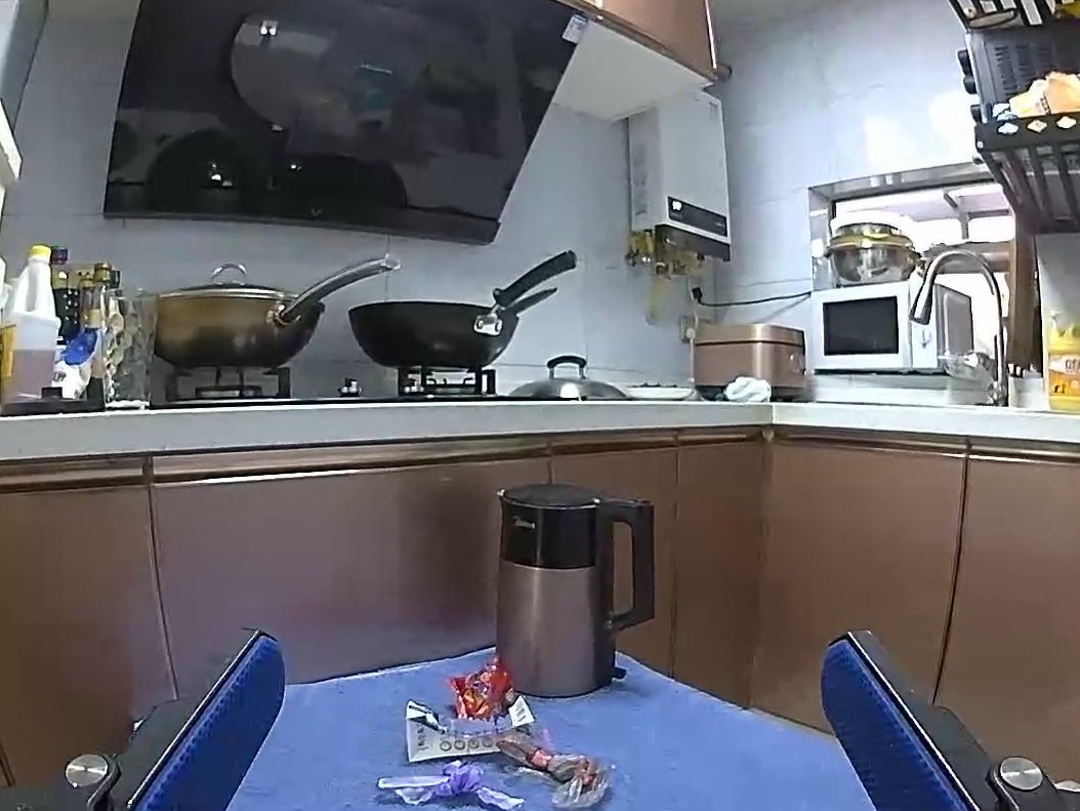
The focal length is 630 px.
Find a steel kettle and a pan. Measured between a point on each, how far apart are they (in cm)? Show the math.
Steel kettle: at (553, 594), depth ≈ 71.4 cm
Pan: at (400, 334), depth ≈ 104.7 cm
Gap across the image ≈ 44.7 cm
Depth gap = 104.7 - 71.4 = 33.3 cm
Straight-line distance = √(gap across the image² + depth gap²) = √(44.7² + 33.3²) = 55.7 cm
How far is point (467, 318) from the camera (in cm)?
103.0
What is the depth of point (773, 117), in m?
1.784
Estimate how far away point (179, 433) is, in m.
0.604
